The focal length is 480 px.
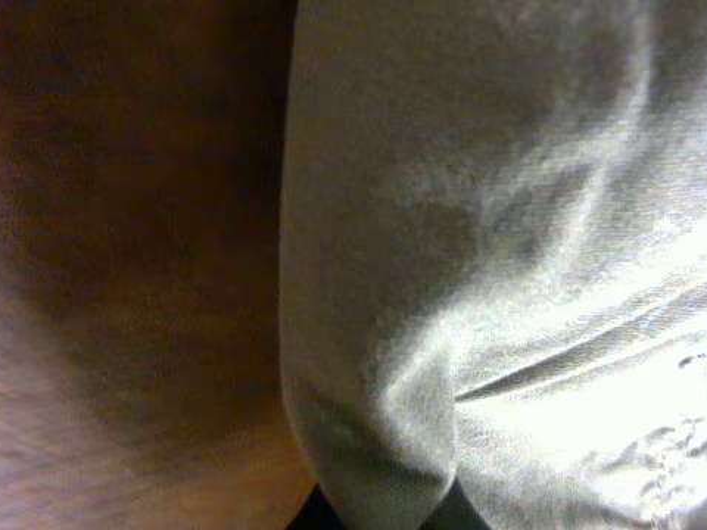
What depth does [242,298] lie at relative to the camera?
79mm

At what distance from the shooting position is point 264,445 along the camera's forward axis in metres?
0.10

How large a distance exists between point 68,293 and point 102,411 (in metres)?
0.02

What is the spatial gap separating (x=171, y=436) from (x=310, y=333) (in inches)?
1.21

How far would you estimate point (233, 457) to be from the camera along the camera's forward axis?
0.307 ft

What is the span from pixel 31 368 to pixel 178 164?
1.38 inches

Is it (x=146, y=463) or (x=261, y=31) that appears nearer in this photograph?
(x=261, y=31)

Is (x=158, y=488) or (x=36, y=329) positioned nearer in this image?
(x=36, y=329)

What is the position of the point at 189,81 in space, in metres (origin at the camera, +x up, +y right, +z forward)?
(0.023, -0.021, 0.062)

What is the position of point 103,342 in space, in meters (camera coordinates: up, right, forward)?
(-0.011, -0.036, 0.072)

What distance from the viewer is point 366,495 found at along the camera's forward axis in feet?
0.21

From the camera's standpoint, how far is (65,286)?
66 mm

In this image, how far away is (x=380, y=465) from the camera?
71 mm

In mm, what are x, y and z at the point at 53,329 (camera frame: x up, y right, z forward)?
(-9, -41, 69)

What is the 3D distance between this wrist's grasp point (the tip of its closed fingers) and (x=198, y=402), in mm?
37

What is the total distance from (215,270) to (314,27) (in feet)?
0.12

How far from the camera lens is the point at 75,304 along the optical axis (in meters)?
0.07

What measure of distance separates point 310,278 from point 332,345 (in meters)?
0.01

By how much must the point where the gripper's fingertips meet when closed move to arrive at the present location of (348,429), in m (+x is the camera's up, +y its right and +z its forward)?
(0.006, -0.008, -0.013)

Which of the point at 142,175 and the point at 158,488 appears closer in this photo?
the point at 142,175

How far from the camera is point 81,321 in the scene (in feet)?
0.23

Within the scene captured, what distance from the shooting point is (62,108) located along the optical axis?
0.06 m
